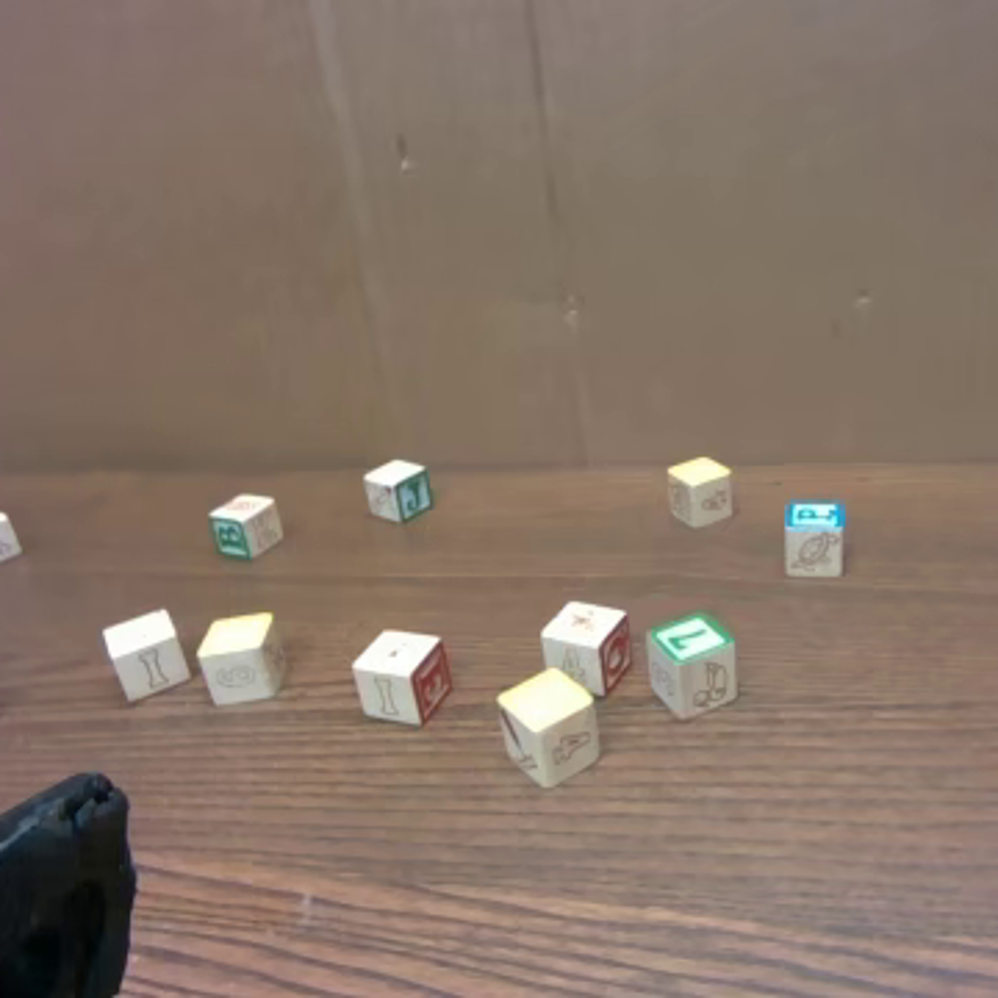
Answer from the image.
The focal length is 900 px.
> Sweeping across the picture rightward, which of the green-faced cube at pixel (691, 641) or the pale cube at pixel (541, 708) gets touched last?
the green-faced cube
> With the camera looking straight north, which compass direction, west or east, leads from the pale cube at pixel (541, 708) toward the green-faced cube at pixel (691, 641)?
east
